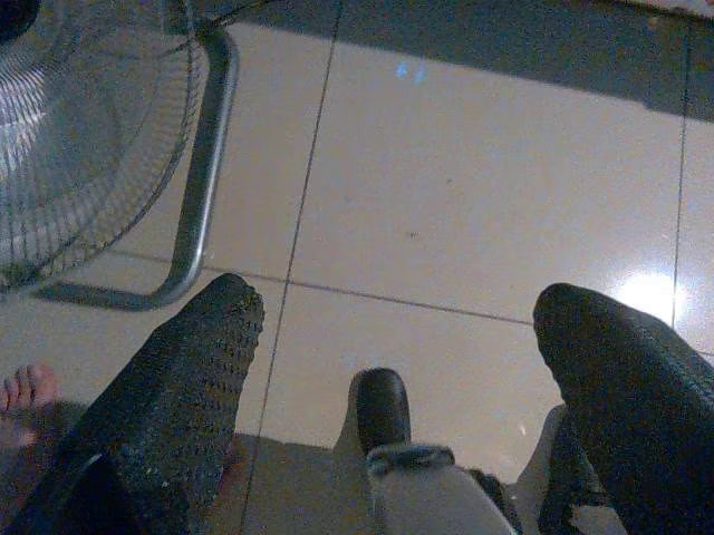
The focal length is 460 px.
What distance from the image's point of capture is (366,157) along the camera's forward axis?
0.656m

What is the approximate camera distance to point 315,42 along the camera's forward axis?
0.670 meters

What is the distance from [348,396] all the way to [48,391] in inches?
15.36

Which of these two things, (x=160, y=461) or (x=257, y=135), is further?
(x=257, y=135)

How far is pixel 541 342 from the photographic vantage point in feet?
0.344

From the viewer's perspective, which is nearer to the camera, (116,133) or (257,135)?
(116,133)

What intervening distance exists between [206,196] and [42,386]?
324mm

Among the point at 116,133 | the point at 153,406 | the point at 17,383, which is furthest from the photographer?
the point at 17,383

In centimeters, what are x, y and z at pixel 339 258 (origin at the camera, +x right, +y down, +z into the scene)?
(-3.1, -1.9, 63.9)

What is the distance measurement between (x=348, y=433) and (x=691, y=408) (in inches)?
23.43

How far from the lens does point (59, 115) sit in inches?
13.93

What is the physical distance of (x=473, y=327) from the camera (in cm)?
63.9

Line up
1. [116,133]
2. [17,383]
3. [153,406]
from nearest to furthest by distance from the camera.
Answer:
[153,406], [116,133], [17,383]

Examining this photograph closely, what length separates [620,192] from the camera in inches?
26.45

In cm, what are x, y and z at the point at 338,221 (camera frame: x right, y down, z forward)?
(-3.3, -7.2, 64.4)

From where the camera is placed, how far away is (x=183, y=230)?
61.7cm

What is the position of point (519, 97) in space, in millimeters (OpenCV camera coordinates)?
(239, -265, 683)

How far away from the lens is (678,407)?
0.206 feet

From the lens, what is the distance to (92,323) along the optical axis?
60.2 cm

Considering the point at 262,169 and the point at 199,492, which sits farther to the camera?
the point at 262,169

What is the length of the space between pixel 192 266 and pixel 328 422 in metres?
0.281

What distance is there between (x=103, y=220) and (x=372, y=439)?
41.1 centimetres

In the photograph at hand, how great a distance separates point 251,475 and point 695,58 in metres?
0.909
